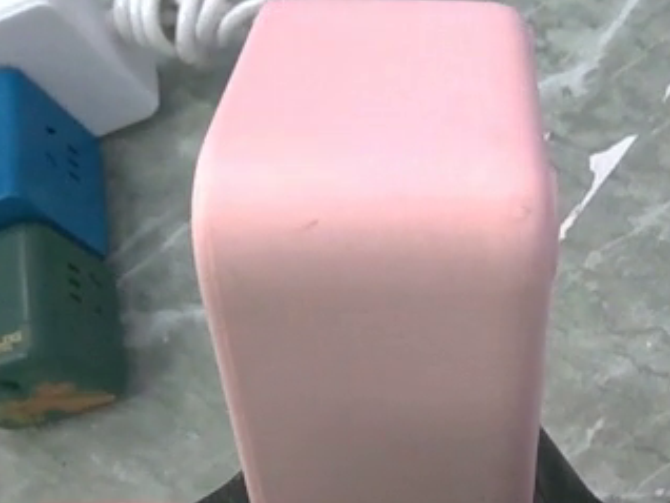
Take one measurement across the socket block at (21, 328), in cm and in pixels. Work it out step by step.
Real size ≈ 7.8 cm
Edges: (21, 226), (21, 426)
Size in the image = 426 - 226 = 200 px
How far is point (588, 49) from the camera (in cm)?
36.1
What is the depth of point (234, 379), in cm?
7.6
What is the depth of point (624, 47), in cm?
35.8
